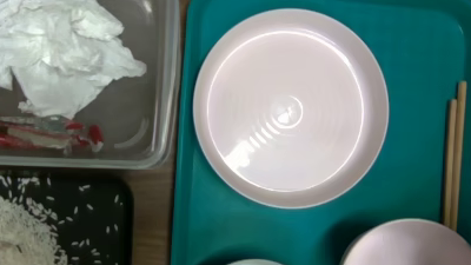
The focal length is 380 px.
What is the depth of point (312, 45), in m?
0.37
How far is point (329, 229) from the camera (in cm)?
38.5
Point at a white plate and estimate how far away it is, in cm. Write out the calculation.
Pixel: (291, 104)
Edge pixels: (290, 10), (290, 207)
Apparent span = 207 - 10 = 197 px
Actual span ≈ 18.7 cm
Distance = focal length × actual span / apparent span = 380 × 18.7 / 197 = 36.1 cm
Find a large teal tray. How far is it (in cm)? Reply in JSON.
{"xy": [422, 27], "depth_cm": 38.8}
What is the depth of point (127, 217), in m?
0.37
